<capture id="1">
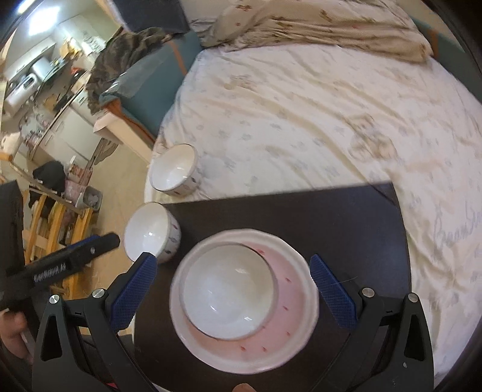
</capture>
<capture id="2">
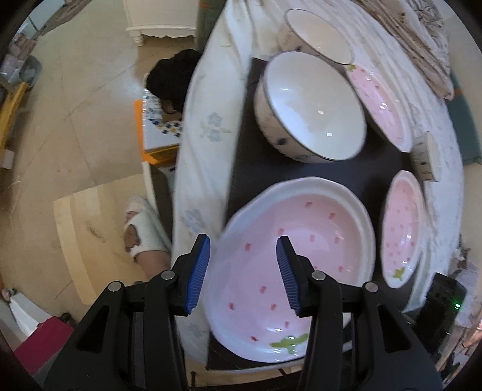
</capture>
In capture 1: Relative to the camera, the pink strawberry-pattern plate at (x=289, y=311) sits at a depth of 20 cm.
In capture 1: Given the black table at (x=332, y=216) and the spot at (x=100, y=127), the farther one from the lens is the spot at (x=100, y=127).
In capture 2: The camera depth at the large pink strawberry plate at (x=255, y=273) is 16 cm.
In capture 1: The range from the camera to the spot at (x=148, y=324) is 27 cm.
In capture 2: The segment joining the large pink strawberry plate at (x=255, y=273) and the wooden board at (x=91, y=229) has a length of 51 cm.
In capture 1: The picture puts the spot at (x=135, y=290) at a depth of 8 cm.
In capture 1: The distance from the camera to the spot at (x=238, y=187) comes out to 35 cm.
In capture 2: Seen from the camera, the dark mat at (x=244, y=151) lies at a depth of 18 cm.
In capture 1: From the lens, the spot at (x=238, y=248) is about 21 cm away.
